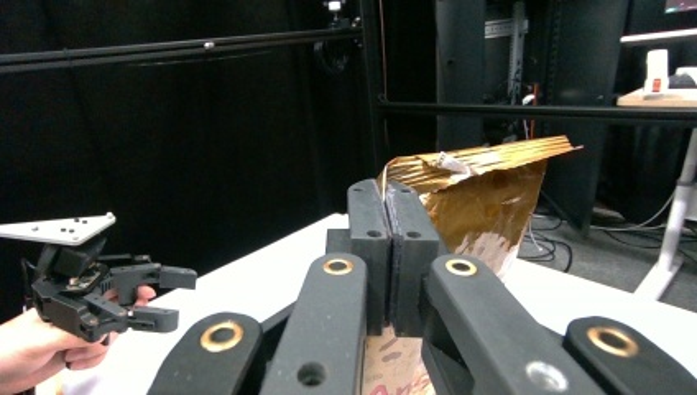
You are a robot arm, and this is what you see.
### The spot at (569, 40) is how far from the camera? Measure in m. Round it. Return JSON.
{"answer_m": 1.50}

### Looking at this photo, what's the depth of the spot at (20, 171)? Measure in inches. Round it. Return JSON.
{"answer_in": 37}

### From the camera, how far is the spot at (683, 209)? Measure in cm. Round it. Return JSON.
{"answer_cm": 127}

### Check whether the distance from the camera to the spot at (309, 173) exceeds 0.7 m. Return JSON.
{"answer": true}

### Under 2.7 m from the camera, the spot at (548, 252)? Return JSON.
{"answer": true}

